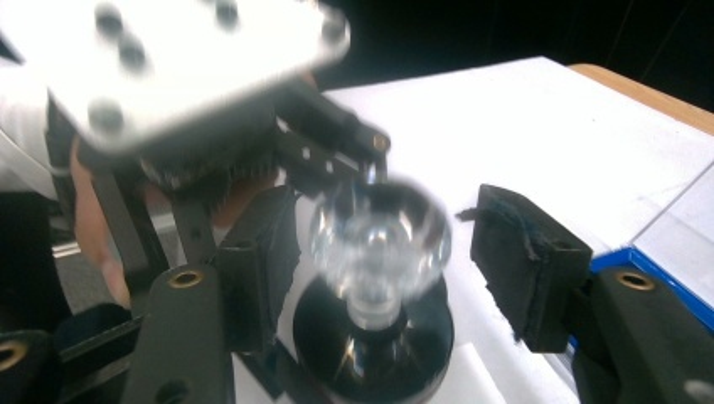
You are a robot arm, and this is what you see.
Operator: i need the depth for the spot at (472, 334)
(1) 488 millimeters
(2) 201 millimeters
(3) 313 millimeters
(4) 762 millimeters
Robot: (2)
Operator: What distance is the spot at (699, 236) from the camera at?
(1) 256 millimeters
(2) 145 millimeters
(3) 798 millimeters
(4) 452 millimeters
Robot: (1)
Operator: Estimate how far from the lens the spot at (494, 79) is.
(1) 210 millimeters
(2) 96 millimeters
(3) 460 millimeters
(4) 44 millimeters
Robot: (3)
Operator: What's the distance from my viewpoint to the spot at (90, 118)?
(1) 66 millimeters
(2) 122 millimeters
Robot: (1)
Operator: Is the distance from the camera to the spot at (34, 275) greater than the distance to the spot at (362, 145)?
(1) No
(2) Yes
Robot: (2)
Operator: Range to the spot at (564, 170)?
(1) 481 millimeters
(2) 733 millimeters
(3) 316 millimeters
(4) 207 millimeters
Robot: (3)
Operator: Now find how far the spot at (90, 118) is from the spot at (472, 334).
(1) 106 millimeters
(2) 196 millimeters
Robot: (2)
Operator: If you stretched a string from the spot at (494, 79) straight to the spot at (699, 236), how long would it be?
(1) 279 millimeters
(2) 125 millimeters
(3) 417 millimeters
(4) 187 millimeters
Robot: (1)
